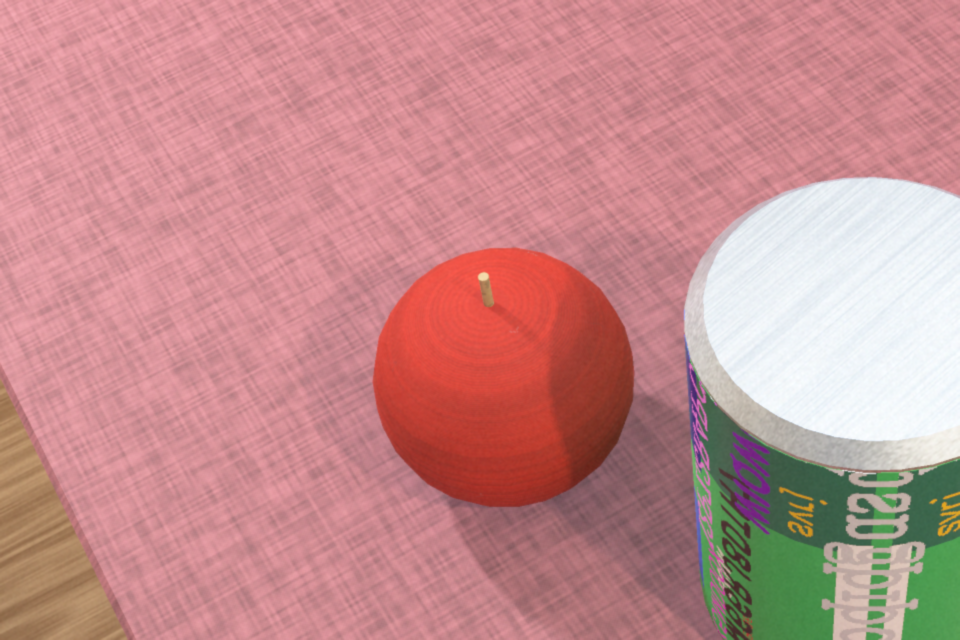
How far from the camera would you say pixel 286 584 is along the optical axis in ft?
1.523

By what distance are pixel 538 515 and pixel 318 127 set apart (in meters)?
0.161

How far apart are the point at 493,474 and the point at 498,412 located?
0.017 m

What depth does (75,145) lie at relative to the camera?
573 mm

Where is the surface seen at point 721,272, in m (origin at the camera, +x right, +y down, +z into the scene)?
(0.049, -0.010, 0.368)

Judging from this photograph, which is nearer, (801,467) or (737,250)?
(801,467)

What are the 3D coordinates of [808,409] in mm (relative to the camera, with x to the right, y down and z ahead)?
(63, 17, 345)

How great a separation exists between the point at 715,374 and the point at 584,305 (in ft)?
0.289

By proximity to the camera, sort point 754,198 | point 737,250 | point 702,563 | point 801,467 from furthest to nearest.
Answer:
point 754,198 → point 702,563 → point 737,250 → point 801,467

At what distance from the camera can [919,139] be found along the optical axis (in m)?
0.529

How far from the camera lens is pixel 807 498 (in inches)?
13.91

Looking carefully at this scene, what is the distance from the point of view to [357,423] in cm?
49.2

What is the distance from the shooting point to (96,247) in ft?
1.787

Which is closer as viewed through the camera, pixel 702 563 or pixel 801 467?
pixel 801 467

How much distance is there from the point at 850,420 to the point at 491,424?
4.27 inches

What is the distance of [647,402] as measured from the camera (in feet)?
1.589

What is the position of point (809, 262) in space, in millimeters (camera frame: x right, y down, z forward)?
(67, -12, 366)

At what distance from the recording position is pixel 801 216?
374 millimetres

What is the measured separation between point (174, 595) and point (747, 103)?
0.739 feet

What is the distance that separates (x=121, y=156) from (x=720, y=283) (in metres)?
0.262

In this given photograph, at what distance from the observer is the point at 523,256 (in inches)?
17.63

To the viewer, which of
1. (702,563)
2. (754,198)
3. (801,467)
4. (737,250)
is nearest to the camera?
(801,467)

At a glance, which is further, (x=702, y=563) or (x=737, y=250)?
(x=702, y=563)
